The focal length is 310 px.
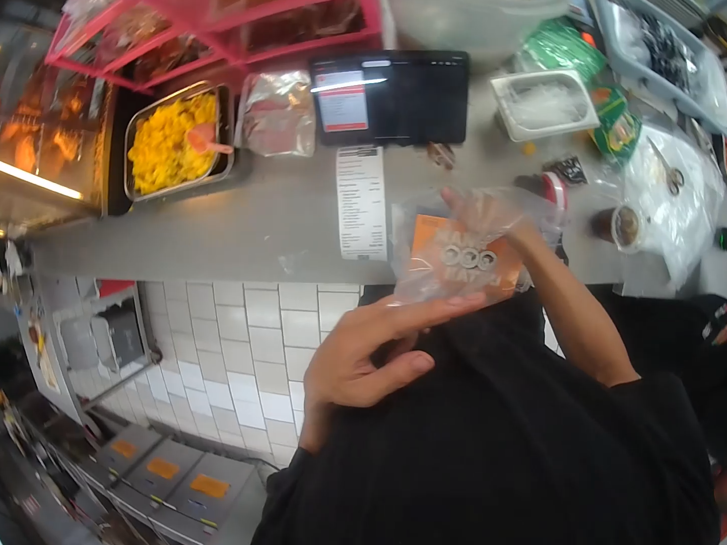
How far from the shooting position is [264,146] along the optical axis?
54.3 centimetres

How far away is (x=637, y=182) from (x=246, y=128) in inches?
31.20

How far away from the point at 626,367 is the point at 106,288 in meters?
1.978

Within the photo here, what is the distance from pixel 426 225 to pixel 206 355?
1573 millimetres

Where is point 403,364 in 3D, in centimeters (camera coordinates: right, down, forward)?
(2.8, 6.6, 21.4)

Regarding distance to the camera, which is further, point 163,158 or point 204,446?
point 204,446

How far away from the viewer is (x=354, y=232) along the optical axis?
1.744 ft

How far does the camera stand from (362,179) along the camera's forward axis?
19.97 inches

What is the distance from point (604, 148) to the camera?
42.4 cm

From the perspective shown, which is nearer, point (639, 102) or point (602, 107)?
point (602, 107)

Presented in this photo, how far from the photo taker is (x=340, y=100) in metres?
0.453

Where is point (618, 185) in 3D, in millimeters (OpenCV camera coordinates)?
(489, -167, 430)

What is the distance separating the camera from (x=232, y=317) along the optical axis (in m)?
1.409

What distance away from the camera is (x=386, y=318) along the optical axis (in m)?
0.211

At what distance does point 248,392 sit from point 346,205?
147.8cm

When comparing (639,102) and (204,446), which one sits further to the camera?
(204,446)

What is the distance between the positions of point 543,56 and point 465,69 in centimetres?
21.4

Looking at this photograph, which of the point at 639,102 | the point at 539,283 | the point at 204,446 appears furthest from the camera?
the point at 204,446

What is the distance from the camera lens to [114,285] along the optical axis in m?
1.322

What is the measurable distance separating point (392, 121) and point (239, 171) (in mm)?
325

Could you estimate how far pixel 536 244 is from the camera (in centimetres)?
32.5

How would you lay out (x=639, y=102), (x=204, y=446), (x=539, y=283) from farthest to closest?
(x=204, y=446) → (x=639, y=102) → (x=539, y=283)

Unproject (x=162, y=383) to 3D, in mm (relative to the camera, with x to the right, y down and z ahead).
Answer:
(-1356, 745, 1670)
